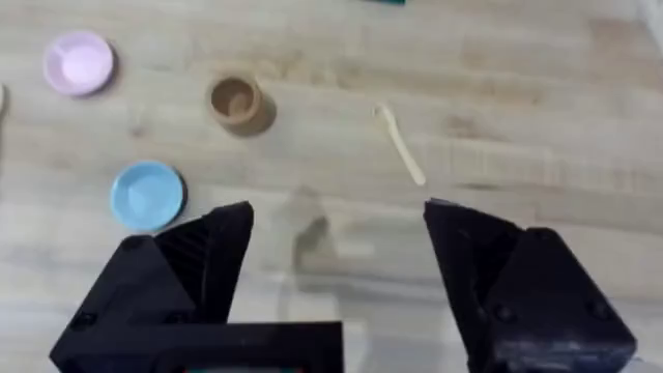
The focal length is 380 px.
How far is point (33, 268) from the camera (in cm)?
41.6
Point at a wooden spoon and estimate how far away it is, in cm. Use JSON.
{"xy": [400, 145], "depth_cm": 44.7}
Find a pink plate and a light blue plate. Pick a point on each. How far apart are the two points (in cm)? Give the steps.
Pink plate: pixel (79, 62), depth ~ 44.8 cm
Light blue plate: pixel (147, 194), depth ~ 42.8 cm
Difference across the image ~ 18.1 cm
Depth difference = 44.8 - 42.8 = 2.0 cm
Straight-line distance = sqrt(difference across the image**2 + depth difference**2) = sqrt(18.1**2 + 2.0**2) = 18.2 cm
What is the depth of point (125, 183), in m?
0.42
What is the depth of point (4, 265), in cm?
41.5
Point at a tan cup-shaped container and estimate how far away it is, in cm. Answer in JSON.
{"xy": [235, 101], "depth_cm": 43.7}
